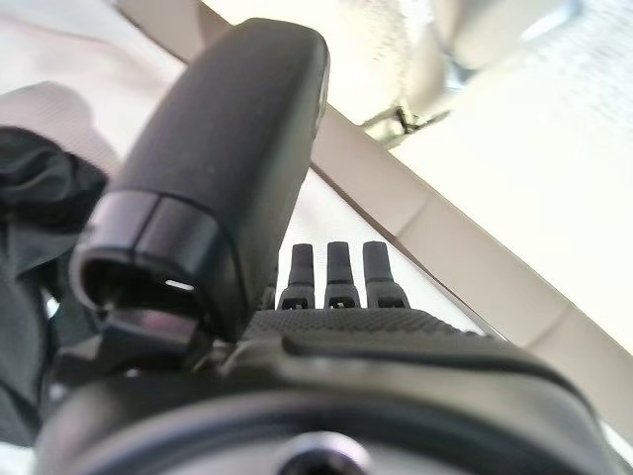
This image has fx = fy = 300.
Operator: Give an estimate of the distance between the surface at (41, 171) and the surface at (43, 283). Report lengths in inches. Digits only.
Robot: 3
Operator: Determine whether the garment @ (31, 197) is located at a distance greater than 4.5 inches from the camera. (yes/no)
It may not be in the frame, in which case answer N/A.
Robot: yes
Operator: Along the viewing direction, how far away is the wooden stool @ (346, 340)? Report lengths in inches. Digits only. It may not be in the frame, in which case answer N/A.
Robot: N/A
